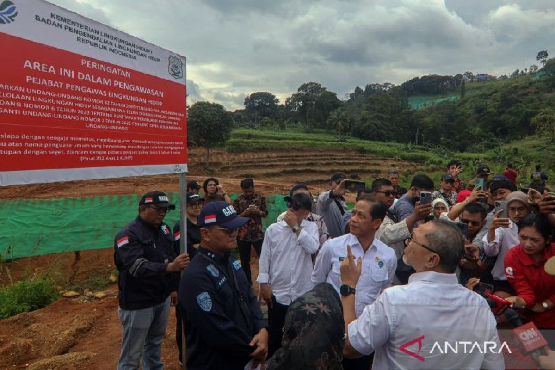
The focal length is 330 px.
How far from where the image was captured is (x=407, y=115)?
5634 centimetres

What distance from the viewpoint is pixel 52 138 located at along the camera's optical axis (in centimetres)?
219

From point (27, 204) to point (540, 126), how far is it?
41.6m

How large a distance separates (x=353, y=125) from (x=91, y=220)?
4877cm

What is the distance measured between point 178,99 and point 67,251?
238 inches

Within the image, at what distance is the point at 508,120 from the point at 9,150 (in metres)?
57.0

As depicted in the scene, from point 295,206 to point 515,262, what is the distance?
192 centimetres

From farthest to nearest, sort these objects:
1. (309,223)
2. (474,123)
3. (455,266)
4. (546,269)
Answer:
(474,123) → (309,223) → (546,269) → (455,266)

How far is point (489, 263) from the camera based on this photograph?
308 cm

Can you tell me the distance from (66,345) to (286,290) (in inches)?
124

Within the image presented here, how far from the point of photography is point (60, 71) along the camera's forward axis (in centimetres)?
220

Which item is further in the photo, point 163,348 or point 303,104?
point 303,104

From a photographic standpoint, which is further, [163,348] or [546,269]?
[163,348]

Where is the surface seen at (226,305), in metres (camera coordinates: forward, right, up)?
(2.09, -0.33, -0.77)

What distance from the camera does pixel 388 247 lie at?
2650 mm

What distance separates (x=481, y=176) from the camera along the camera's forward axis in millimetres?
5961

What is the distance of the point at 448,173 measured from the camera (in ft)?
19.8

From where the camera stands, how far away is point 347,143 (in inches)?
1592

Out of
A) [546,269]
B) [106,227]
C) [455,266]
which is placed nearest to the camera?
[455,266]

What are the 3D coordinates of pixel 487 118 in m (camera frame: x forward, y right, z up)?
(49.66, 32.04, 10.19)

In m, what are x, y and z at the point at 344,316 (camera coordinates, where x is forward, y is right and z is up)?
(1.79, 0.37, -0.72)

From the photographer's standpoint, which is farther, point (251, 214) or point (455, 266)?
point (251, 214)

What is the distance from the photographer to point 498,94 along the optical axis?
56.5 meters
